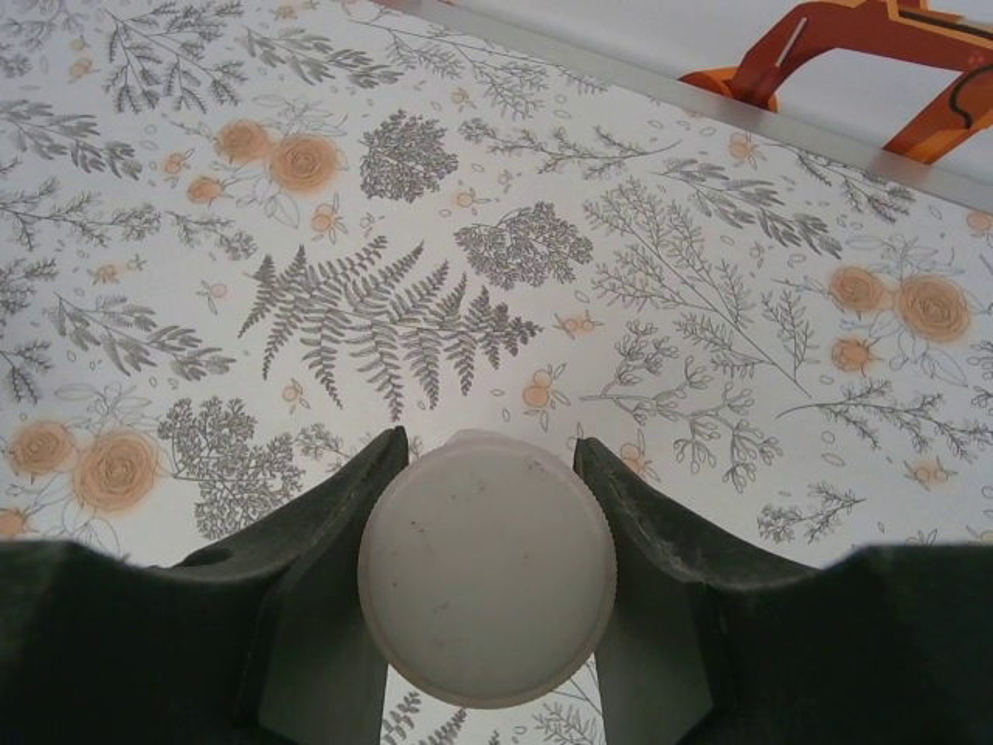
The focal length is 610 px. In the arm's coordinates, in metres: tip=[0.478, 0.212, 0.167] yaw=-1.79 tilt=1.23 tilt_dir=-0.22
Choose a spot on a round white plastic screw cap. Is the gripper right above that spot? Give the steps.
Round white plastic screw cap: at (484, 567)
Going straight down, the gripper lands at: (498, 521)
Error right in the picture ≈ 0.000 m
Error up in the picture ≈ -0.030 m
Picture right, in the arm's axes = (cos(yaw), sin(yaw)) = (cos(-1.79), sin(-1.79)) = (-0.217, -0.976)
Picture up, in the arm's axes = (-sin(yaw), cos(yaw)) = (0.976, -0.217)
Move = error right × picture right + error up × picture up = 0.000 × (-0.217, -0.976) + (-0.030) × (0.976, -0.217) = (-0.029, 0.007) m
Goal = tip + move = (0.478, 0.212) + (-0.029, 0.007) = (0.449, 0.219) m
Length of the move = √((-0.029)² + 0.007²) = 0.030 m
Lined up (within 0.02 m)? 0.030 ≥ 0.02, so no
